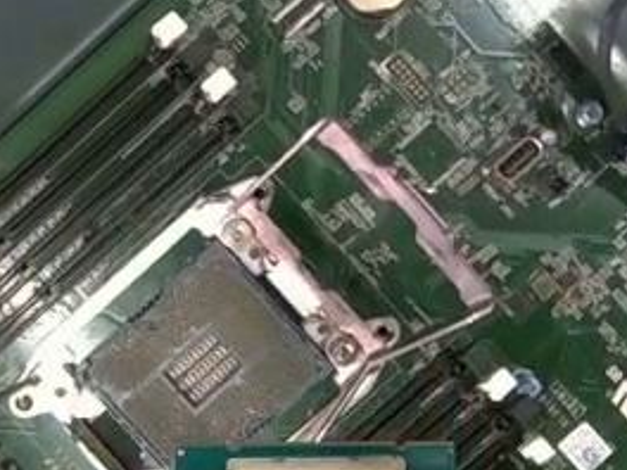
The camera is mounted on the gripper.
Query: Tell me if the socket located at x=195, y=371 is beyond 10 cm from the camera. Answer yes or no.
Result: yes
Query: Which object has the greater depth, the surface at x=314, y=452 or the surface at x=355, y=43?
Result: the surface at x=355, y=43
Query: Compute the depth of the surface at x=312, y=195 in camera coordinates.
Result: approx. 28.1 cm
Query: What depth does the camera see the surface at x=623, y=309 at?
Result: approx. 28.6 cm
